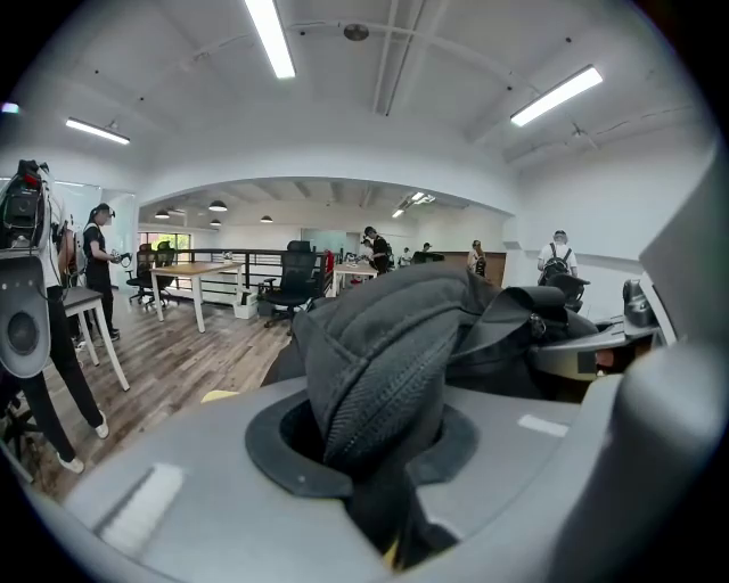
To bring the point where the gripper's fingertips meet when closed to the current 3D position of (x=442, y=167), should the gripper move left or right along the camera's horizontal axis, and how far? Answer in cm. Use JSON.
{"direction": "right", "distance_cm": 140.8}

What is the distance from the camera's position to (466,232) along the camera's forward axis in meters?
4.53

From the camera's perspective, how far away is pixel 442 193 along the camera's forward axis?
252.7 centimetres

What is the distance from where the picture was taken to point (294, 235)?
4952mm

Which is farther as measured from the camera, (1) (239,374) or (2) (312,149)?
(2) (312,149)

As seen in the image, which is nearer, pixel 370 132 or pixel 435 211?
pixel 370 132

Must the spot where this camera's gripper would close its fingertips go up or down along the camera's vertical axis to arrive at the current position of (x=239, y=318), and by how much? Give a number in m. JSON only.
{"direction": "down", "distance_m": 0.398}

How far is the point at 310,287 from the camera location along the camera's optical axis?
7.799 ft

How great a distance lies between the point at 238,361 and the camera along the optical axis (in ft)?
4.58

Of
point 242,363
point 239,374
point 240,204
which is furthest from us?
point 240,204

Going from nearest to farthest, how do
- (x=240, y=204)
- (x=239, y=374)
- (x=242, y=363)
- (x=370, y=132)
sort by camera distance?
(x=239, y=374)
(x=242, y=363)
(x=370, y=132)
(x=240, y=204)

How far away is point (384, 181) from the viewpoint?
8.011 feet

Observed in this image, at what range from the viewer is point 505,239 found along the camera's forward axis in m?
2.95

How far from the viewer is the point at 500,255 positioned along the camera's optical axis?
130.21 inches

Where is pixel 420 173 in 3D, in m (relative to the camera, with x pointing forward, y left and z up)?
(2.445, -1.002, 1.916)

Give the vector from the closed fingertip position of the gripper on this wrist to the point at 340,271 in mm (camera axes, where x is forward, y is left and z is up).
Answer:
(2969, 378, 370)

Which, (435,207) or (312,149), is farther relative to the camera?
(435,207)

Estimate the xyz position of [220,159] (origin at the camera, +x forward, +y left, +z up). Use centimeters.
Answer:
(212.1, 252.0, 233.0)

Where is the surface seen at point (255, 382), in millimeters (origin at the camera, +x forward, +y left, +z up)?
(1200, 873, -779)

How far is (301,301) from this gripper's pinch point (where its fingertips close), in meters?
2.13

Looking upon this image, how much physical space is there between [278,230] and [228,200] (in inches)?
81.81

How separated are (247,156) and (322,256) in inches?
88.68

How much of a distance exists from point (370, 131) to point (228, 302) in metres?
3.82

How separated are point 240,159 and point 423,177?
3131 mm

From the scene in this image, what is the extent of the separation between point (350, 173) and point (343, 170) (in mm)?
123

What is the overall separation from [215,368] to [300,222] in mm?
4633

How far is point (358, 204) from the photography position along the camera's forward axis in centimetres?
500.7
